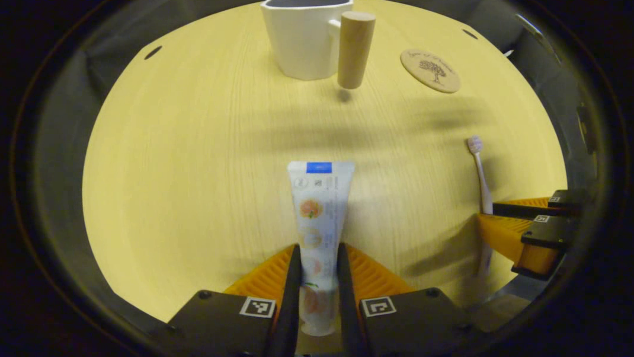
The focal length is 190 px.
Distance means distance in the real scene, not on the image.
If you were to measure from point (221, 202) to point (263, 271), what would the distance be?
0.257 feet

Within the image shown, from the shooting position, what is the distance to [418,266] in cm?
13.7

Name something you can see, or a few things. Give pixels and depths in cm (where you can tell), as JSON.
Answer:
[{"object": "cup", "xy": [305, 34], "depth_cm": 10.8}, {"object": "desktop", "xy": [189, 179], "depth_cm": 15.0}, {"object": "toothpaste", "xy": [317, 232]}]

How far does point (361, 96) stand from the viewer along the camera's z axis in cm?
16.5

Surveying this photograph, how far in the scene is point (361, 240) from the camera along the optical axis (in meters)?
0.143

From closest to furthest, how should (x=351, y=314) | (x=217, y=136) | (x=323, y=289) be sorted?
1. (x=351, y=314)
2. (x=323, y=289)
3. (x=217, y=136)

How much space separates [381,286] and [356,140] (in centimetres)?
12.7

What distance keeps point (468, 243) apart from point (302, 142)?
8.01 inches

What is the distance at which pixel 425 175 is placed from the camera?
0.498ft

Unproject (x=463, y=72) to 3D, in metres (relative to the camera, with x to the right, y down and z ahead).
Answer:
(0.221, -0.178, 0.175)

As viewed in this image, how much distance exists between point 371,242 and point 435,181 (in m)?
0.085

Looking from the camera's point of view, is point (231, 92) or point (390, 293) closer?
point (390, 293)

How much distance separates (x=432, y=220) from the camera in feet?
0.475

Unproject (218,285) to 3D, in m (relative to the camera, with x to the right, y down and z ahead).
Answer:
(-0.090, 0.113, 0.131)

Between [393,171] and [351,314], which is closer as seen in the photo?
[351,314]

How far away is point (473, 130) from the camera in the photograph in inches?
6.27

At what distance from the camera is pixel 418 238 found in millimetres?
142

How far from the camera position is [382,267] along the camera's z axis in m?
0.103
